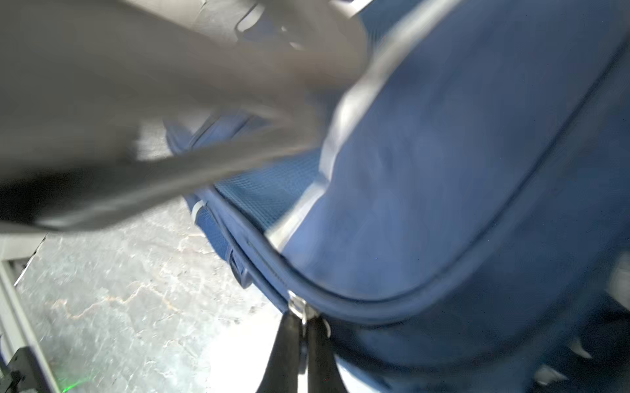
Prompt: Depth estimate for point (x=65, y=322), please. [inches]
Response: 13.5 inches

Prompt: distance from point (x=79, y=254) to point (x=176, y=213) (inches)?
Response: 8.1 inches

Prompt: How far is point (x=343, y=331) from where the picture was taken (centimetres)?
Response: 7.6 centimetres

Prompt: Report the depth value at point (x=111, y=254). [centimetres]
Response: 35.7 centimetres

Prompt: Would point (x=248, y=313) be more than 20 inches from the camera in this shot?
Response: no

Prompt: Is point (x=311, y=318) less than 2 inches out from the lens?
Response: no

